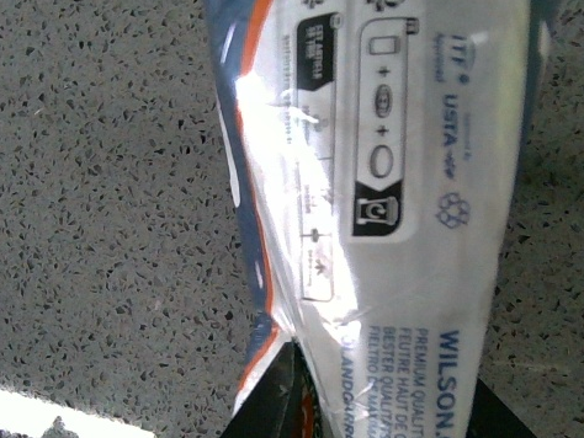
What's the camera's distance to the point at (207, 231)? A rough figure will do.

15 cm

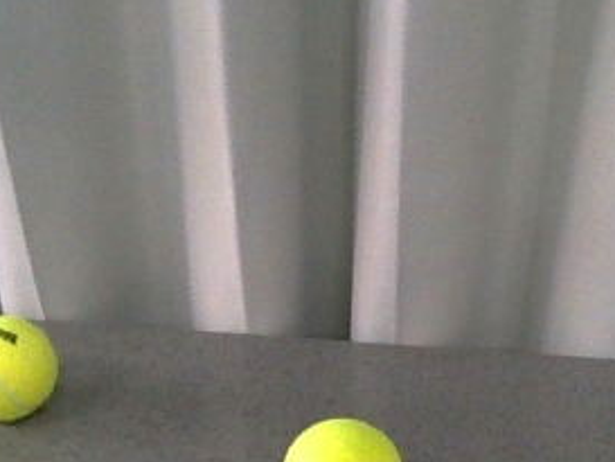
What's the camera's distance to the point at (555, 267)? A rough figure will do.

67 cm

